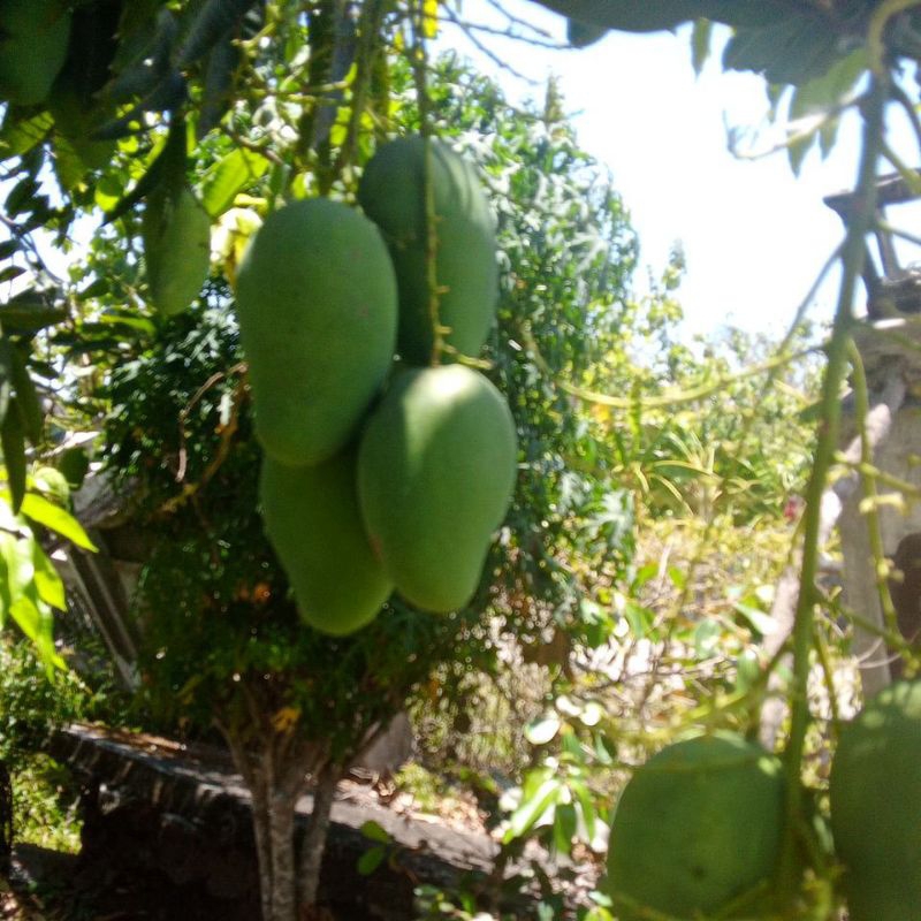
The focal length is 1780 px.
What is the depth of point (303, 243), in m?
0.802
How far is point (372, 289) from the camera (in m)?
0.807
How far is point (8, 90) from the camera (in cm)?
106.5
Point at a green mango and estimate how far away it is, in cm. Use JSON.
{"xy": [316, 327], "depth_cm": 80.2}
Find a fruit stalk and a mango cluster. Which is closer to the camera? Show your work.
Fruit stalk: at (827, 449), depth ~ 68.2 cm
Mango cluster: at (379, 389), depth ~ 83.4 cm
Depths: 68.2 < 83.4
Closer: fruit stalk
